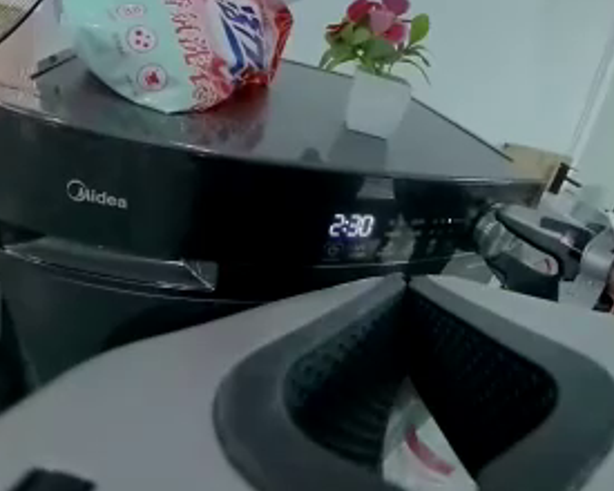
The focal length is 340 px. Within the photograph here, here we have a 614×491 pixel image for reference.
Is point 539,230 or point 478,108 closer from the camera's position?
point 539,230

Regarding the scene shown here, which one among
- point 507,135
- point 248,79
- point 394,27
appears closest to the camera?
point 394,27

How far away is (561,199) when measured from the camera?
1492mm

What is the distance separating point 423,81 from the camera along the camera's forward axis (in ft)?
3.324

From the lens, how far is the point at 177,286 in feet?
0.995

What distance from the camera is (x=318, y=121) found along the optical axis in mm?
355

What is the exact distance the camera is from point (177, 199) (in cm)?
25.5

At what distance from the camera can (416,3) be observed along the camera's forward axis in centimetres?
83.2

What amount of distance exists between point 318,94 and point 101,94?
0.296 metres

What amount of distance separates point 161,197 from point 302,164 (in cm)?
10.7

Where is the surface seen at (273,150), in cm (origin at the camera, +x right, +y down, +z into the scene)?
(-2.8, -7.2, 26.4)

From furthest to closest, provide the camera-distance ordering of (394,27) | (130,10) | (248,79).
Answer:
(248,79), (394,27), (130,10)

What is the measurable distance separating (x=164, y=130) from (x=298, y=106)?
0.189 m

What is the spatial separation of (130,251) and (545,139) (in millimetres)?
1771

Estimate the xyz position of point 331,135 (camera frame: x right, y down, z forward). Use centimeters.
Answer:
(2.2, -10.8, 32.7)

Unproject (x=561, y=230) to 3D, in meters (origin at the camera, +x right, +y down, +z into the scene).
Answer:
(0.247, 0.003, 0.283)

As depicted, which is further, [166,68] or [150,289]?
[150,289]

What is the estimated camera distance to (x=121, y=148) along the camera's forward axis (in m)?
0.226

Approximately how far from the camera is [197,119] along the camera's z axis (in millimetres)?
275

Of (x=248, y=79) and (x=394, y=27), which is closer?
(x=394, y=27)

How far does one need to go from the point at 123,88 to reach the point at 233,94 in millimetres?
128

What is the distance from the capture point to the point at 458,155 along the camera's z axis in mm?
377

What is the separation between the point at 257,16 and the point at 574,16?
5.221 ft
